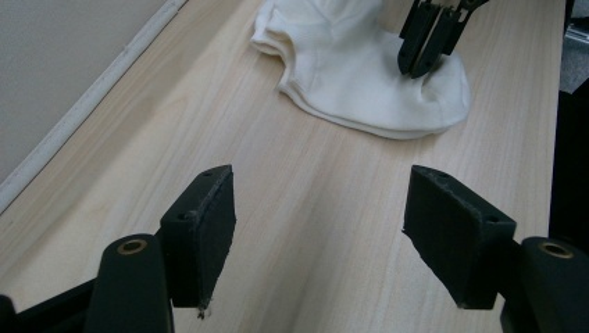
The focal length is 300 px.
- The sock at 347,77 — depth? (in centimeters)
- About 21.1 centimetres.
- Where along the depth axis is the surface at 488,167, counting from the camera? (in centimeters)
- About 18.9 centimetres.
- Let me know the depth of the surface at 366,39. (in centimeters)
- About 22.4 centimetres.
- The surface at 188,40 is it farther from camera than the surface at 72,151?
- Yes.
